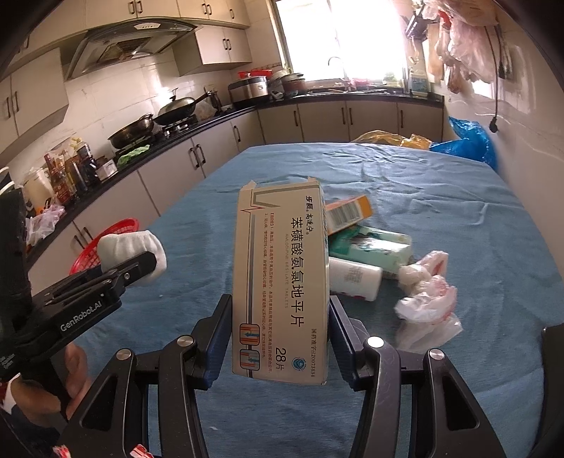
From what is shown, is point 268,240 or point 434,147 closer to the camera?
point 268,240

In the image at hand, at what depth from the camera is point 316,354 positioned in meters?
0.090

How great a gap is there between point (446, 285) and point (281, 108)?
1.727 metres

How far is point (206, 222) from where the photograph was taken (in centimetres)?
32.0

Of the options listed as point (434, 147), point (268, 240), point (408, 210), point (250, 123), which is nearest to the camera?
point (268, 240)

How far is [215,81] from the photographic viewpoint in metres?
1.677

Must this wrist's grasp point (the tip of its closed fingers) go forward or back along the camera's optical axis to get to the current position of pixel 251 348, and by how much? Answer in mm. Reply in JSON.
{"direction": "back", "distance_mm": 31}

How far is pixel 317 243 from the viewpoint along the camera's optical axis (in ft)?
0.354

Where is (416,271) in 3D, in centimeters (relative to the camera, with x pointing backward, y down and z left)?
(-14.2, 2.3, -10.8)

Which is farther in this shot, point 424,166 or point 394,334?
point 424,166

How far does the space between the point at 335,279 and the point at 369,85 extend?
1.998 meters

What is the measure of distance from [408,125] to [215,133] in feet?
4.263

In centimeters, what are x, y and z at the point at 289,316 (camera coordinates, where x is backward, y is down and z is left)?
(-9.9, 3.5, -0.6)

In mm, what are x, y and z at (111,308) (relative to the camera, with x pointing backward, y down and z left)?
(-99, 41, 103)

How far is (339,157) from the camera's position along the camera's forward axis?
0.426 meters

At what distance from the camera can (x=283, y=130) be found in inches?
62.28

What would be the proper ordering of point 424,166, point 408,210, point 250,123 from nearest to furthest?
point 408,210 < point 424,166 < point 250,123

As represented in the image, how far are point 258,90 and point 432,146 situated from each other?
143.9 cm

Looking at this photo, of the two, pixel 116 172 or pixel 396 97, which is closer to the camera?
pixel 116 172

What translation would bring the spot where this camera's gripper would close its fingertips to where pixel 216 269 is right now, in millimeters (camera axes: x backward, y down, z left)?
(-109, -6, 71)

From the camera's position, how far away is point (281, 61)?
157.6 centimetres

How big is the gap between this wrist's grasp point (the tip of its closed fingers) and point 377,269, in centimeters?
8.9

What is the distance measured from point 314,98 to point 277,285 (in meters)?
1.638

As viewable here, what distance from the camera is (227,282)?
22.1 centimetres

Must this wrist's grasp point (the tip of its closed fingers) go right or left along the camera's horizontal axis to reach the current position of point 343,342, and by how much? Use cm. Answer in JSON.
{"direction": "right", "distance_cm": 2.5}

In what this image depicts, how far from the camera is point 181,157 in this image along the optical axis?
1039 millimetres

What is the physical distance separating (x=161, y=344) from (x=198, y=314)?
0.166 ft
